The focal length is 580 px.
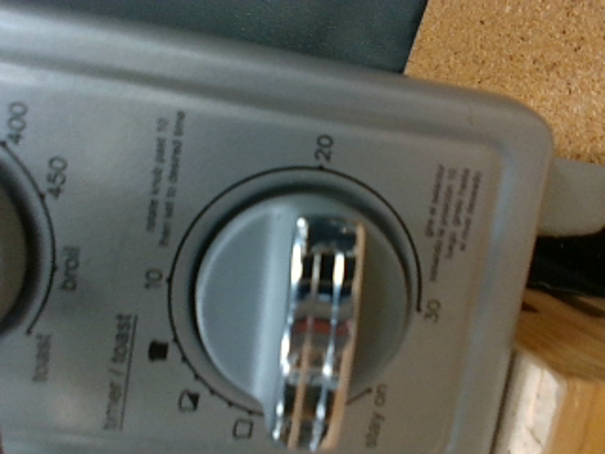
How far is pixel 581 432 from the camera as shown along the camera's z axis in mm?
109

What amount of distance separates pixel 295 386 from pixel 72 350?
38 mm

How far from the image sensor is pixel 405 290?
0.098 meters

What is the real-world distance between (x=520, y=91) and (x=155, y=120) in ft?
0.620

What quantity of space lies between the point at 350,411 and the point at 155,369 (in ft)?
0.115

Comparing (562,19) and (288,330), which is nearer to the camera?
(288,330)

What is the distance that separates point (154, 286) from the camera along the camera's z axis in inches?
3.73

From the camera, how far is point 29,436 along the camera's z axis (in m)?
0.096

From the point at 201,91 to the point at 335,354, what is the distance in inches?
1.78

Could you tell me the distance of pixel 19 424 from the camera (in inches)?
3.77

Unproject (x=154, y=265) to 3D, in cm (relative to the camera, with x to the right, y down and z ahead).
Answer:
(-2.6, 0.6, 9.4)

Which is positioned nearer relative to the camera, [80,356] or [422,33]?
[80,356]

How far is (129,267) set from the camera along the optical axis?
9.4 centimetres

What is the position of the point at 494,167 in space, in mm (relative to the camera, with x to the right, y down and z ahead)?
(32, -10, 102)

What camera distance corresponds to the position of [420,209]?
10.0 centimetres

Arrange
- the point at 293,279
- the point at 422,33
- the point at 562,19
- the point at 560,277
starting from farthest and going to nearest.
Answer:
the point at 422,33 → the point at 562,19 → the point at 560,277 → the point at 293,279

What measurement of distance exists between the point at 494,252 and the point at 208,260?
0.051 m

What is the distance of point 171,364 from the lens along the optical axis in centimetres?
9.7

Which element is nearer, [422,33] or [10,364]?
[10,364]

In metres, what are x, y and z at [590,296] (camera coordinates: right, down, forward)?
(0.085, 0.021, 0.177)

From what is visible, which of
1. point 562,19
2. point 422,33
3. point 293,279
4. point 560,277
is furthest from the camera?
point 422,33

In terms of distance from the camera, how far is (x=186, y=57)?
0.295 ft

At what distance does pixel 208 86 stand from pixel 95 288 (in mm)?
37
